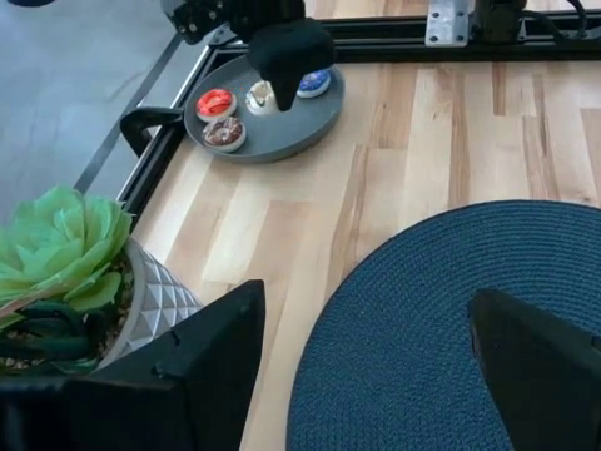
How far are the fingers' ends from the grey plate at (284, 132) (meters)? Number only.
0.382
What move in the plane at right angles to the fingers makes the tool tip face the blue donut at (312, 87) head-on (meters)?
left by 0.037, up by 0.050
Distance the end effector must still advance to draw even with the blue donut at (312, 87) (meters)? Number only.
0.416
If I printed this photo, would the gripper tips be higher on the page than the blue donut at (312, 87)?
no
